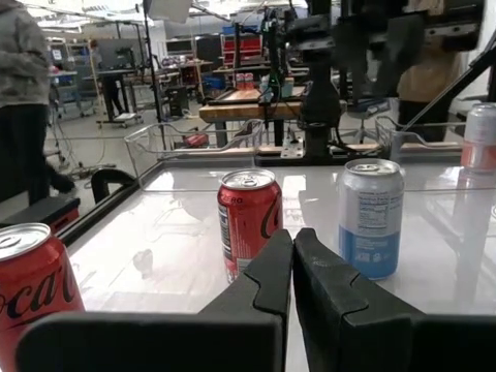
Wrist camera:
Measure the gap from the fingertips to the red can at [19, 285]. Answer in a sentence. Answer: The gap from the gripper tips to the red can at [19, 285] is around 220 millimeters.
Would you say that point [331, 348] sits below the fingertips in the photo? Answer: Yes.
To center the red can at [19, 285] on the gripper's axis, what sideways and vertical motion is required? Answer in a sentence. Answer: The alignment correction needed for the red can at [19, 285] in the end effector's frame is 179 millimeters to the left and 85 millimeters down.
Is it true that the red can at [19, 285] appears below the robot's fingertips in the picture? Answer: Yes.
